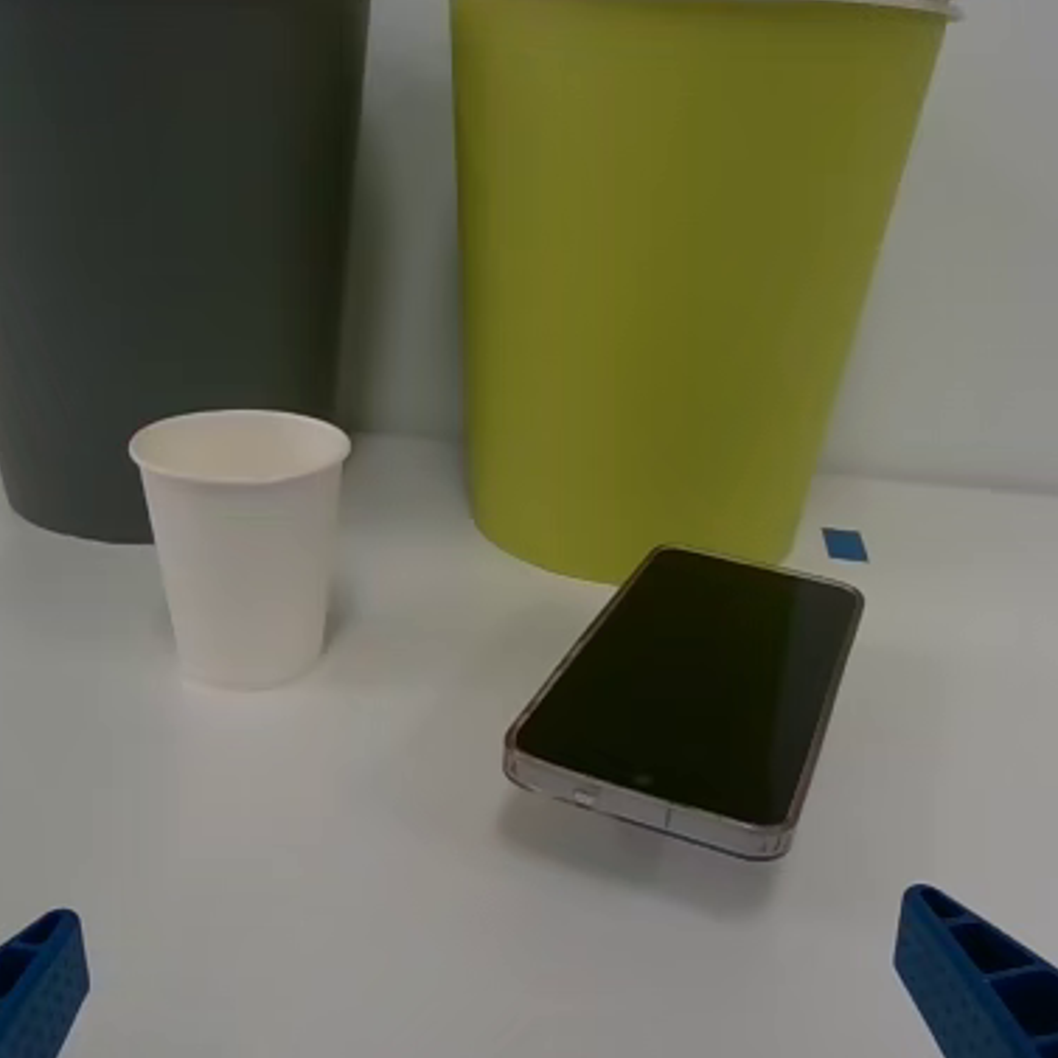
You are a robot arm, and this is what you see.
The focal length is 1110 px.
### How wide is the small white paper cup seen at <245, 531>, so I know how far to open the claw? Answer in centimetres. A rough figure will do. Reply in plain English.
Roughly 6cm.

### Please identify which of the small white paper cup seen at <245, 531> and the light green bin seen at <672, 251> is nearest the camera. Reply in plain English.
The small white paper cup is closer.

### how far away is the black smartphone seen at <705, 700> from the camera in this shot
Answer in centimetres. A rough figure will do. Reply in plain English.
Looks like 33cm.

### Give me the longest visible dimension of the small white paper cup seen at <245, 531>. Answer in centimetres. A rough figure will do. Reply in plain English.
Estimated 10cm.

